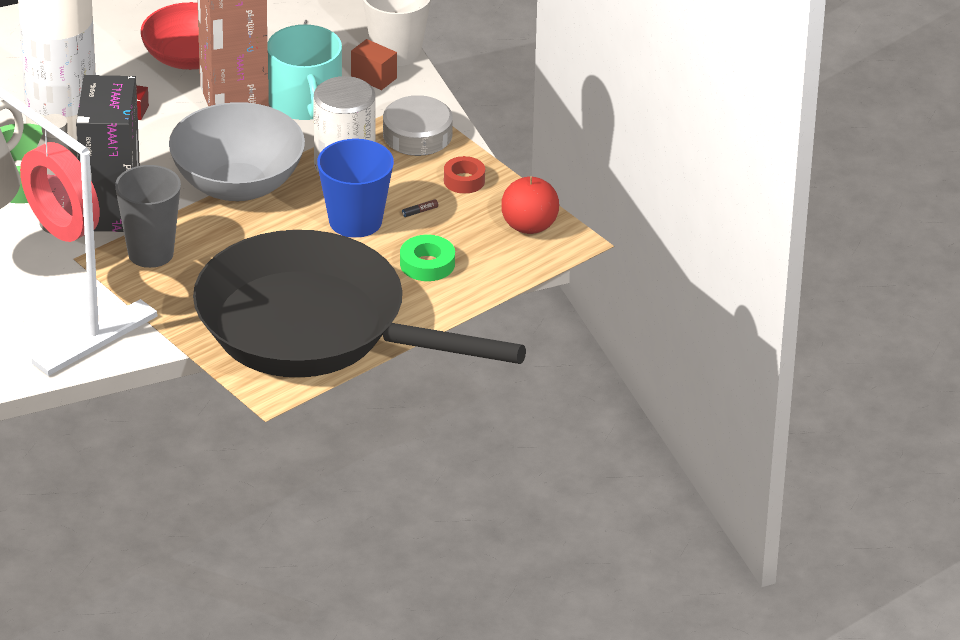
Query: Distance, the box located at column 108, row 138 to the cup located at column 355, row 185? Roughly is fine.
Result: 0.3 m
Query: From where this photo was taken, how far away is the mug located at column 301, row 67? Roughly is fine.
Result: 5.0 m
Query: how about the cup located at column 355, row 185, is it farther than 2 m from the camera
Yes or no?
Result: yes
Query: the box located at column 108, row 138 further than 11 m from cam
Yes or no?
Result: no
Query: Tell me the distance between the mug located at column 301, row 67 and the point at column 719, row 179. Roughly is fine.
Result: 0.5 m
Query: For this photo, is the point at column 222, row 6 or the point at column 487, row 98 closer to the camera?
Result: the point at column 222, row 6
Query: What is the distance between the camera and the point at column 309, row 269? Roughly is fine.
Result: 4.8 m
